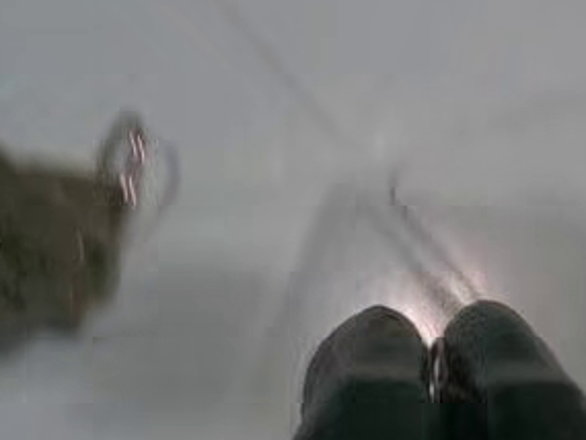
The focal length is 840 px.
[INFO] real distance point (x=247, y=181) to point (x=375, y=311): 1.2 inches
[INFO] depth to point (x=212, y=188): 5.0 inches
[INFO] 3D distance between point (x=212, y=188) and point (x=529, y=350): 2.2 inches
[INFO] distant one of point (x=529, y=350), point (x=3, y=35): point (x=3, y=35)
